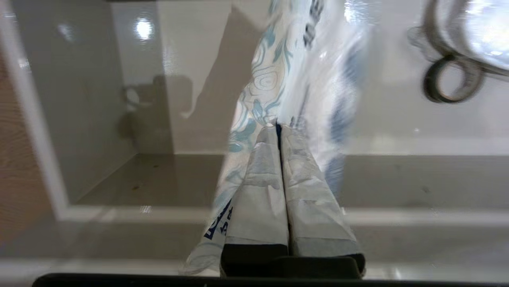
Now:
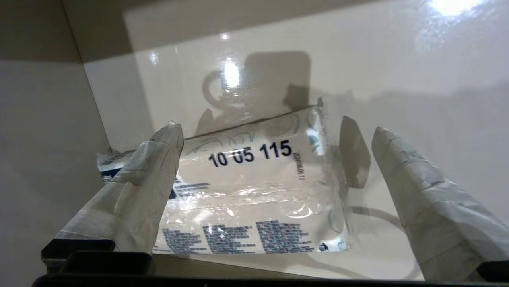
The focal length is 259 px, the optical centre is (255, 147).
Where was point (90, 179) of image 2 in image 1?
[106, 84]
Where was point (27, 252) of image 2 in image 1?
[76, 117]
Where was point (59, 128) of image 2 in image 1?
[92, 40]
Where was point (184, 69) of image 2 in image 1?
[186, 15]
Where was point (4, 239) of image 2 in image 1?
[67, 102]
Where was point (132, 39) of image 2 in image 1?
out of view
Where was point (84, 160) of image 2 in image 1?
[103, 69]
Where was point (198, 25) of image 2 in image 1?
out of view
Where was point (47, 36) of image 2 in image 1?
out of view
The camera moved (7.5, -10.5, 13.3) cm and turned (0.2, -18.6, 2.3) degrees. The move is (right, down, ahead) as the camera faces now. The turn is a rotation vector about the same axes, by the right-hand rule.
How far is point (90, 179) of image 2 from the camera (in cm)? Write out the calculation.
Match in image 1: (106, 84)
Lens distortion: small
Corrected for the turn = (106, 84) rotated by (-0.2, 18.6, -2.3) degrees = (201, 96)
Parallax in x = 201 - 90 = 111 px
Pixels from centre = 201 - 255 = -54 px
Depth = (focal length * move right - pixels from centre * move ahead) / parallax = (259 * 7.5 - (-54) * 13.3) / 111 = (1942.5 - (-718.2)) / 111 = 2660.7 / 111 = 24.0 cm
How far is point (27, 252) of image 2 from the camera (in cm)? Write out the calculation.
Match in image 1: (76, 117)
Lens distortion: small
Corrected for the turn = (76, 117) rotated by (-0.2, 18.6, -2.3) degrees = (180, 127)
Parallax in x = 180 - 27 = 153 px
Pixels from centre = 180 - 255 = -75 px
Depth = (focal length * move right - pixels from centre * move ahead) / parallax = (259 * 7.5 - (-75) * 13.3) / 153 = (1942.5 - (-997.5)) / 153 = 2940 / 153 = 19.2 cm
